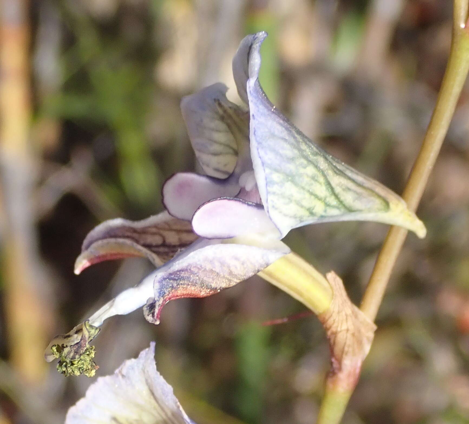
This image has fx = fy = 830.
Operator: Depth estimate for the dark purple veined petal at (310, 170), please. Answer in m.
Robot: Its depth is about 0.067 m.
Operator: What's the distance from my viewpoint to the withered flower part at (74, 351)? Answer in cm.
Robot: Approximately 6.9 cm.
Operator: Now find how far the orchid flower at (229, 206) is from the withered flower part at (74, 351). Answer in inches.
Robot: Somewhere around 0.7 in.
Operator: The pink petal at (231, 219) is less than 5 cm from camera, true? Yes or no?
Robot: no
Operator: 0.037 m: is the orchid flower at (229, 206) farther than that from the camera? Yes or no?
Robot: yes
